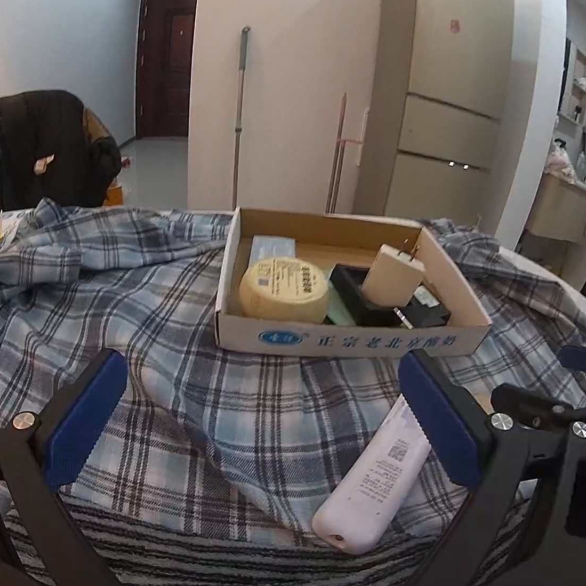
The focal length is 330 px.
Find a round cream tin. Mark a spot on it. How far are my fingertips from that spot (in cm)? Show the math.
Where the fingertips would meet: at (262, 341), depth ≈ 13.1 cm
Round cream tin: at (283, 288), depth ≈ 24.6 cm
Ahead = object depth − fingertip depth = 24.6 − 13.1 = 11.5 cm
Right of the fingertips ≈ 1.6 cm
Down from the fingertips ≈ -1.1 cm
Total distance = √(ahead² + right² + down²) = √(11.5² + 1.6² + (-1.1)²) = 11.7 cm
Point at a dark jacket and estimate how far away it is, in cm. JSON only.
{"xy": [50, 146], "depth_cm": 113.5}
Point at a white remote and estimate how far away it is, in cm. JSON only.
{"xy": [376, 478], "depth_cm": 14.8}
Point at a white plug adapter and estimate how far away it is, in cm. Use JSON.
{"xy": [392, 276], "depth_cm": 27.5}
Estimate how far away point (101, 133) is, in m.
1.262
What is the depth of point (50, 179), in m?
1.167
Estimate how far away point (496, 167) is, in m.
1.449
